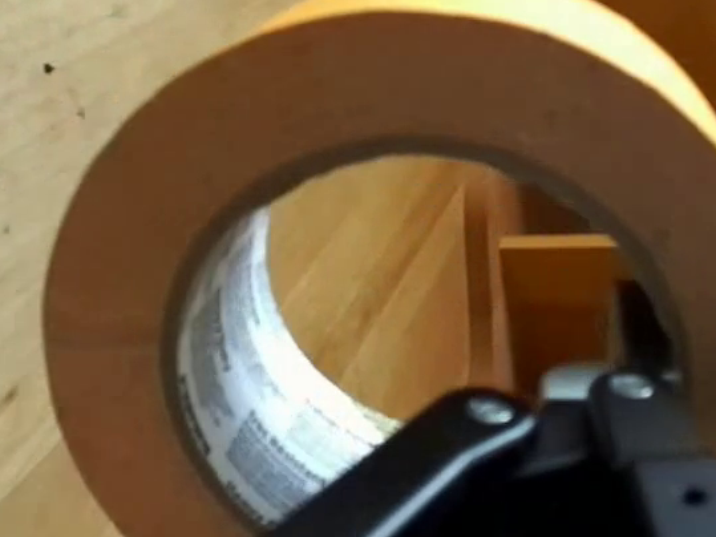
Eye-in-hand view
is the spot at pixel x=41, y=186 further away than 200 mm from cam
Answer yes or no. Yes
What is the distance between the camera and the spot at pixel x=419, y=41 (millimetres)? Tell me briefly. Maybe 121 mm.
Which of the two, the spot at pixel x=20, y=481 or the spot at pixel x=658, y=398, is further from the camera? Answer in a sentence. The spot at pixel x=20, y=481 is the more distant one.
